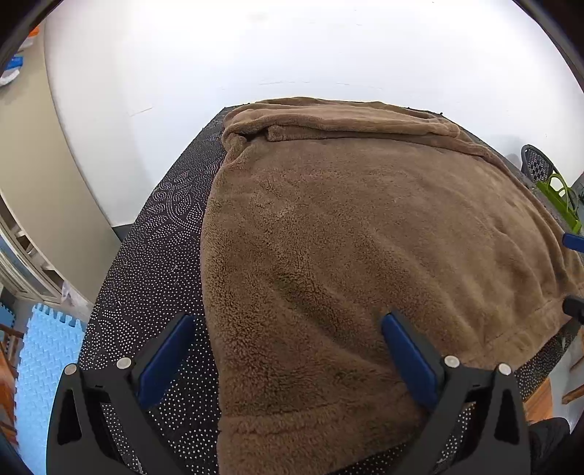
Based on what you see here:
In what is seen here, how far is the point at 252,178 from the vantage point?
0.21 meters

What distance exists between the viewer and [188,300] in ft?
0.44

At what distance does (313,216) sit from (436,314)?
0.355 ft

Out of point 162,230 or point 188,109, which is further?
point 188,109

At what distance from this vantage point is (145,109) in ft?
1.71

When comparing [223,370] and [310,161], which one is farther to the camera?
[310,161]

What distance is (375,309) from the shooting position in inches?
4.27

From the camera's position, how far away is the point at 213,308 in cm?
10.9

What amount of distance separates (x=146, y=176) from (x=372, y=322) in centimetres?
89.8

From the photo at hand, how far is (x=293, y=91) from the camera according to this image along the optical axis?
0.55 metres

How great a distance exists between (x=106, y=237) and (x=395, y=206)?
115.5cm

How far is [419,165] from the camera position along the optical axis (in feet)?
0.76

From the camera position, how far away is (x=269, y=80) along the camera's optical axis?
1.718 feet

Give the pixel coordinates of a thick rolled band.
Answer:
[339, 121]

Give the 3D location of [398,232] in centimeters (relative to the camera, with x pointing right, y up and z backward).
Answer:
(7.8, 1.2, -14.8)

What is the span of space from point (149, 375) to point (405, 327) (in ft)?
0.34

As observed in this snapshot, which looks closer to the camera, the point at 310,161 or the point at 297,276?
the point at 297,276

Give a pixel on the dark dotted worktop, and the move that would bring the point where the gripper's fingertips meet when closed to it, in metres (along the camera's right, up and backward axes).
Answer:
(153, 263), offset (-0.105, 0.024, -0.024)

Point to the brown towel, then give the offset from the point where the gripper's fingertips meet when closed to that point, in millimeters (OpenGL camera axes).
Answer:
[365,256], offset (47, 31, -4)

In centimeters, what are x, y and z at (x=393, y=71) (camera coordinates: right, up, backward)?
(32.7, 55.8, -49.0)
